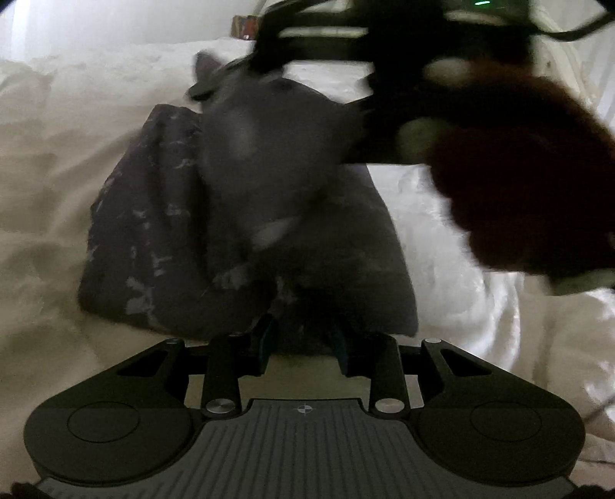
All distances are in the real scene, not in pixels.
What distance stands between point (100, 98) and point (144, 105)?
0.271 ft

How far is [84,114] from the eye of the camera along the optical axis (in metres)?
0.25

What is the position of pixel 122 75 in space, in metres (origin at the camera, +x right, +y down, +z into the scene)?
(-0.328, -0.332, 0.362)

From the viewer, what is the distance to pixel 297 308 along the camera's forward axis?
14.0 centimetres

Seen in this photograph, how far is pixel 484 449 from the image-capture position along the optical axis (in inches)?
1.57

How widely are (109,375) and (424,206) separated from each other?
0.32 meters

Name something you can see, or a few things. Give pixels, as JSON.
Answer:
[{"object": "dark patterned garment", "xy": [161, 230]}, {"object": "white bedding", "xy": [50, 192]}, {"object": "dark red sleeve", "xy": [519, 184]}]

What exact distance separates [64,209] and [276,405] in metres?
0.21

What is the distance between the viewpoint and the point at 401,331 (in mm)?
145

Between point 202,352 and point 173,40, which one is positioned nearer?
point 202,352

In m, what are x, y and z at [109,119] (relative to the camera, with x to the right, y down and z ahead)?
(-0.236, -0.169, 0.259)

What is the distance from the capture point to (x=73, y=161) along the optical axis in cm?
18.9

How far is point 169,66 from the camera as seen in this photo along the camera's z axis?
0.44m

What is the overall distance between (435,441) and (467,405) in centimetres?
1.6

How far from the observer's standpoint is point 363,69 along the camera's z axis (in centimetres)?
98.1

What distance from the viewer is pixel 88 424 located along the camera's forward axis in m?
0.04

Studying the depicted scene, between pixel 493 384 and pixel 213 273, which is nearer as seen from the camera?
pixel 493 384
